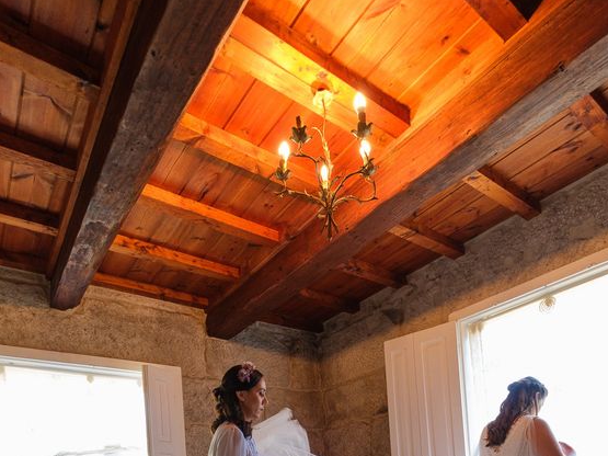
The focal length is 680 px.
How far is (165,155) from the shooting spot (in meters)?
3.84

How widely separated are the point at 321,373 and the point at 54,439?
2.41 meters

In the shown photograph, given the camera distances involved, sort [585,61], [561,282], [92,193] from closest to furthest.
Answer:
[585,61]
[92,193]
[561,282]

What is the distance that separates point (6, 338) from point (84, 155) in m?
1.72

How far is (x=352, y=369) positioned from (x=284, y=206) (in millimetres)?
2040

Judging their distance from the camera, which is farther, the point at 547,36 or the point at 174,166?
the point at 174,166

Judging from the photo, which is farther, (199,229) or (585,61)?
(199,229)

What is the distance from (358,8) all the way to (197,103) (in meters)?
0.96

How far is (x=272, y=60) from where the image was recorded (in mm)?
3035

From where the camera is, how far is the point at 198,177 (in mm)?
4067

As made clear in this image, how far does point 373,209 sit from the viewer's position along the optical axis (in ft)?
12.6

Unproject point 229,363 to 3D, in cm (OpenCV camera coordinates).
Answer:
(-61, 110, 561)

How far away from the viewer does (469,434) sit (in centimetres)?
451

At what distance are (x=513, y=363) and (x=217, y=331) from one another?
2.28 meters

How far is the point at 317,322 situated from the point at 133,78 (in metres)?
3.95

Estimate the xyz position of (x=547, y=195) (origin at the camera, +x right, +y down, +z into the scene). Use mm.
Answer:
(1605, -213, 4488)

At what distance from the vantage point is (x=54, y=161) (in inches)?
145

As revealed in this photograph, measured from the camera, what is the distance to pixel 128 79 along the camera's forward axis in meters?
2.73

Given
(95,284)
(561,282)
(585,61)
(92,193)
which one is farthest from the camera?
(95,284)

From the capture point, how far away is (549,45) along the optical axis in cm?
285

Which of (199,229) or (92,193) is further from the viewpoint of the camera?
(199,229)

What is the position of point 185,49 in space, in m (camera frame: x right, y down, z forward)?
(-0.43, -0.65, 2.49)

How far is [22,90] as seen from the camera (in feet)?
10.6
